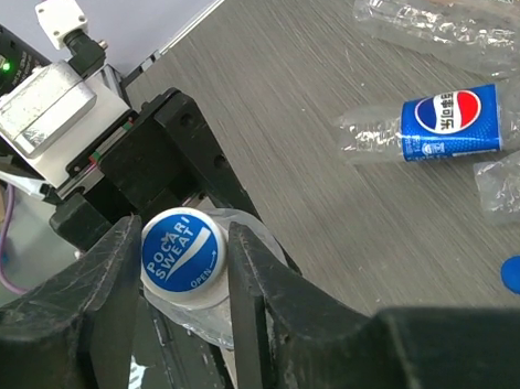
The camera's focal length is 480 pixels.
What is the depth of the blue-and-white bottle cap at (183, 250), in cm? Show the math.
Actual size ~ 2.9 cm
Opposite edges: (183, 207), (183, 305)
Size in the image = 305 - 207 = 98 px
Distance = focal length * actual size / size in the image = 480 * 2.9 / 98 = 14.2 cm
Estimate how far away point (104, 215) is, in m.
0.271
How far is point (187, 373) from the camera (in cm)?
52.8
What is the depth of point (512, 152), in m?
0.402
